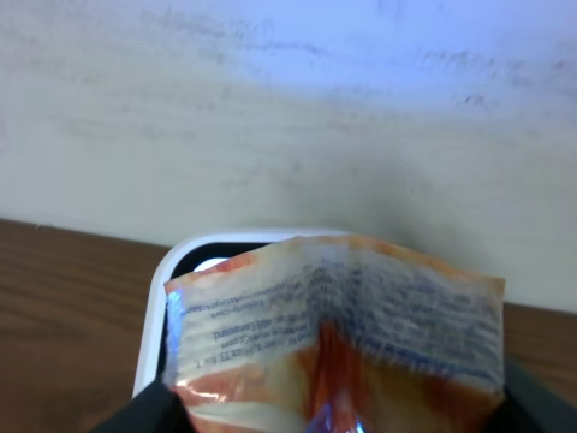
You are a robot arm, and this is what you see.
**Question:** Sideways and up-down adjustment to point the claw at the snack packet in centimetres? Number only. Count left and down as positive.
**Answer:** -0.1, -2.4

